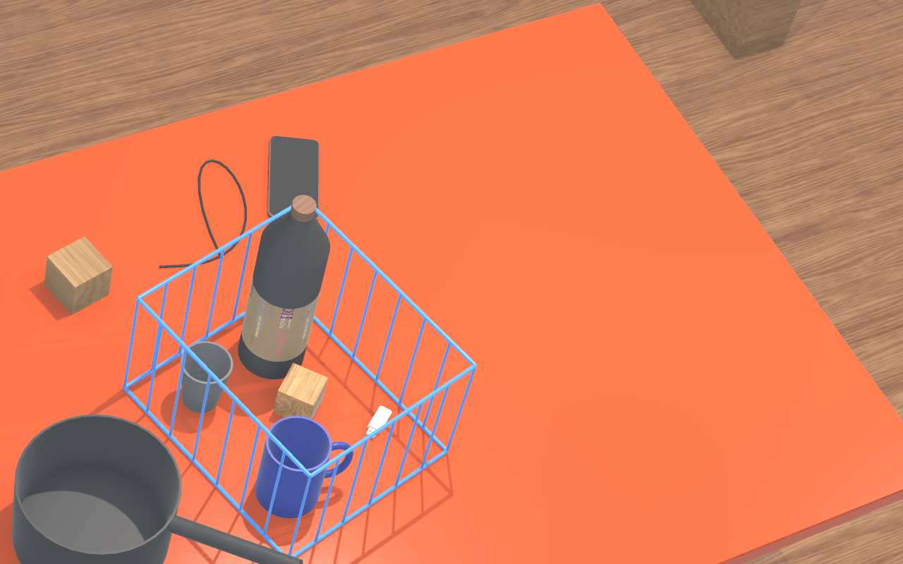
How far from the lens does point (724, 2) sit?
16.536 feet

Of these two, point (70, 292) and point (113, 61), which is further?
point (113, 61)

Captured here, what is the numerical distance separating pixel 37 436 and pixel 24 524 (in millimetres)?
116

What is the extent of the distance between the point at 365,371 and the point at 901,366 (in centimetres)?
156.2

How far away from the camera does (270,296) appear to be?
3254 mm

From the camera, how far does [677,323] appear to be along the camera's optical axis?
3.572 meters

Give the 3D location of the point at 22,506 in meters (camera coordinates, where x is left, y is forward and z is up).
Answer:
(0.509, 3.063, -0.266)

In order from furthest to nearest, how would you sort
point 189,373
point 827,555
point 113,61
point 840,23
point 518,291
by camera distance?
point 840,23
point 113,61
point 827,555
point 518,291
point 189,373

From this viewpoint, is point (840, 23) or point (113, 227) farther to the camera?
point (840, 23)

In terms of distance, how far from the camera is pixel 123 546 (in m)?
3.184

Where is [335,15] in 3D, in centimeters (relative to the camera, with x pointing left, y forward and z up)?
(22.2, 494.3, 51.1)

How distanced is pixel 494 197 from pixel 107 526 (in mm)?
787

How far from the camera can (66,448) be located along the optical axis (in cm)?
319.5

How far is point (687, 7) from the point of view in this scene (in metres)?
5.136

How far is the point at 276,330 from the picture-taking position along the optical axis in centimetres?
330.2

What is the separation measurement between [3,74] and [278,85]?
1.657 feet

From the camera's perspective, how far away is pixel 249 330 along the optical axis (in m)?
3.334
